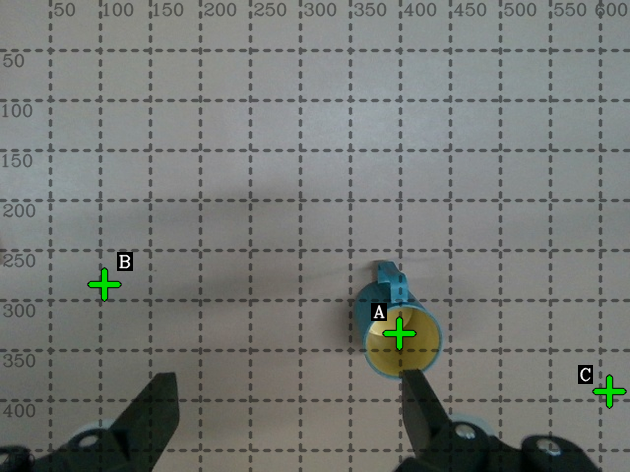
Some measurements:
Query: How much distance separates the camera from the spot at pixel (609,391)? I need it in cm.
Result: 50.9
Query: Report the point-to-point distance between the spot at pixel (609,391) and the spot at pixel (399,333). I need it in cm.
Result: 30.7
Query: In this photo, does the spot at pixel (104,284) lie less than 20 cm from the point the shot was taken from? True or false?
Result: False.
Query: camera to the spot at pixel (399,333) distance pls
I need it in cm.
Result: 47.5
